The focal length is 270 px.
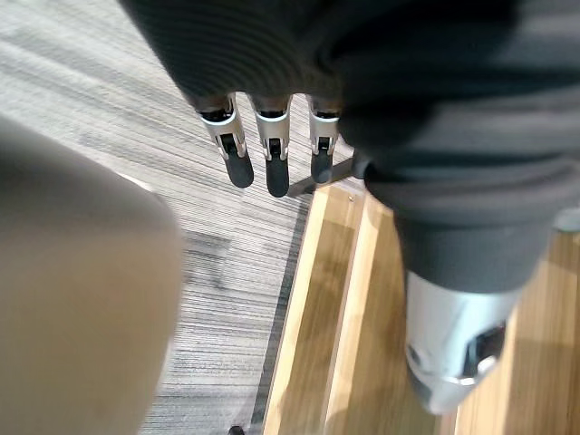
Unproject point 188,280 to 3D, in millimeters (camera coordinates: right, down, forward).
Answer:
(-217, 110, 539)

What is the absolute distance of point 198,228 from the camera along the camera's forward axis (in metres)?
0.551

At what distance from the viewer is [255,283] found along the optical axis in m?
0.600

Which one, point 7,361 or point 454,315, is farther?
point 7,361

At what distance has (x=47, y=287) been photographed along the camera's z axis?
11.2cm

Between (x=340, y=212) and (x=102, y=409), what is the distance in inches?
20.10

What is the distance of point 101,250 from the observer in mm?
157

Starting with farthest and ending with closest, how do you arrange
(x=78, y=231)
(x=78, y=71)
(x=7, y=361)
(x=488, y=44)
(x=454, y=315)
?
(x=78, y=71), (x=78, y=231), (x=7, y=361), (x=454, y=315), (x=488, y=44)

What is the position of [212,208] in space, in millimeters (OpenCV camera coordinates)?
(-177, -32, 567)

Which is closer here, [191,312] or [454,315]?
[454,315]

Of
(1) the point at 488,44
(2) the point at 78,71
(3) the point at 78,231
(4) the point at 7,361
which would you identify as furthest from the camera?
(2) the point at 78,71

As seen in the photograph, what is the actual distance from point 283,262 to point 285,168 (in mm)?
485

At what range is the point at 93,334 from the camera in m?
0.122

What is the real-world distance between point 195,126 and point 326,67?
22.27 inches

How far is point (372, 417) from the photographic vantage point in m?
0.360

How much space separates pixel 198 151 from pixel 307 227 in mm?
272

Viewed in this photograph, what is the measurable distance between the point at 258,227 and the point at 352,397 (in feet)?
1.218

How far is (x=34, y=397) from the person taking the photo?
3.69 inches

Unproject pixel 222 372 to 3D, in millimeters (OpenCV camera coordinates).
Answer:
(-154, 304, 559)

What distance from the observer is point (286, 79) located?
0.259 ft

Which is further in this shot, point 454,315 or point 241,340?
point 241,340

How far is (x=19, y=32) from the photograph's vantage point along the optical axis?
43.3 cm
